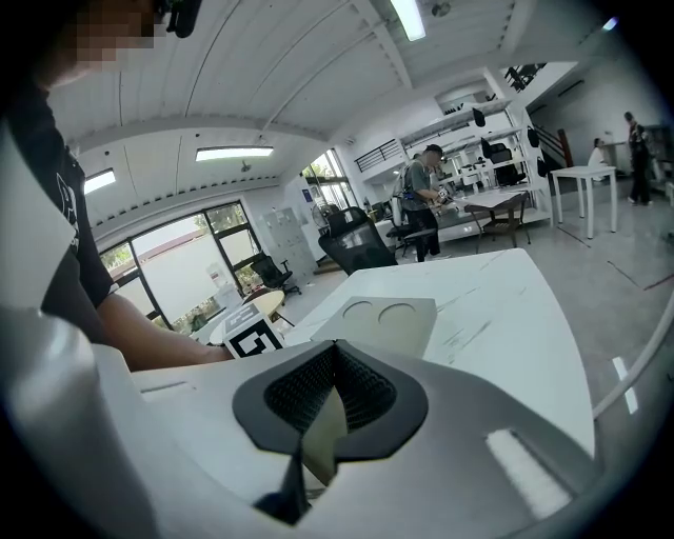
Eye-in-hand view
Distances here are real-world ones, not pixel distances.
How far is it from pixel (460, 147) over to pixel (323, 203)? 4.21 metres.
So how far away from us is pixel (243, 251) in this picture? 3.52 metres.
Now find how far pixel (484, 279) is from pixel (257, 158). 3.81 metres.
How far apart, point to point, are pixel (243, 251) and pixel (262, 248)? 0.47 metres.
